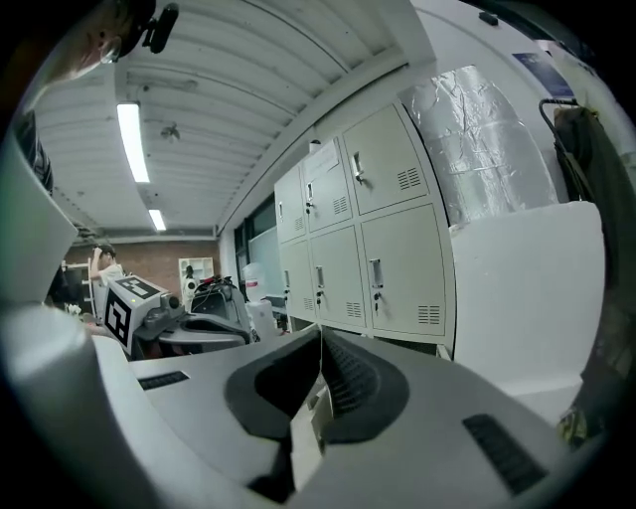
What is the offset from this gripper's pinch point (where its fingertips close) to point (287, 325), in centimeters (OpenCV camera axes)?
(-47.3, 98.4, 197.6)

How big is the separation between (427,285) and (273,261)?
252.6 cm

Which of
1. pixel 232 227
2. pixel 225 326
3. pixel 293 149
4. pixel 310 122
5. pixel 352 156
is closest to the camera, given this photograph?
pixel 225 326

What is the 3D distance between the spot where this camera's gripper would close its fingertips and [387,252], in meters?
0.478

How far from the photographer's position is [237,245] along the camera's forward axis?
413.5cm

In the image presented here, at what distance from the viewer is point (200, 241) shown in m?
4.198

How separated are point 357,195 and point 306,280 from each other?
51.0cm

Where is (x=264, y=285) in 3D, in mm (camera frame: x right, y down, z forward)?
(-776, 427, 2020)

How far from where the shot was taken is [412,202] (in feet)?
1.432

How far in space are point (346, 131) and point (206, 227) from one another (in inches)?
212.09

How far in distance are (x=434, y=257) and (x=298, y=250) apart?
66.4 cm

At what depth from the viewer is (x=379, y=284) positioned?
1.758ft

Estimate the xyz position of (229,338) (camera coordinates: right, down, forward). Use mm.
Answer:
(-106, 97, 147)

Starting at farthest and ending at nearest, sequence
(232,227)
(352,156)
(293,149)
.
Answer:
(232,227), (293,149), (352,156)

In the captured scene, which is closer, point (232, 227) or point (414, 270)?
point (414, 270)

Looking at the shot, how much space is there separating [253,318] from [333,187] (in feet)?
5.918

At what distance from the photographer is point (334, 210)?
66.9 centimetres

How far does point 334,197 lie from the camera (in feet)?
2.178

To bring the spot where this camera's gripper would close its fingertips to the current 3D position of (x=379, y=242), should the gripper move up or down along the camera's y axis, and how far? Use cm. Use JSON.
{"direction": "up", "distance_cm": 10.2}

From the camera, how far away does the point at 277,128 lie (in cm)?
154.6

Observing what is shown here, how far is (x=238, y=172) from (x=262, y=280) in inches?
75.00

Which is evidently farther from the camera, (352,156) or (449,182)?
(352,156)

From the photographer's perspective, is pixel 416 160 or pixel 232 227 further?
pixel 232 227

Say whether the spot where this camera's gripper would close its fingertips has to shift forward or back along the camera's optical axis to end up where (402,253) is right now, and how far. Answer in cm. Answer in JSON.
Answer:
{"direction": "forward", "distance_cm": 36.4}

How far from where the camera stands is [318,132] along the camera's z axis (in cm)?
135.7

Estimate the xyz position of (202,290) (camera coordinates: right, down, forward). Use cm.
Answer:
(-104.9, 31.5, 112.3)

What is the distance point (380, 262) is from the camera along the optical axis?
531 mm
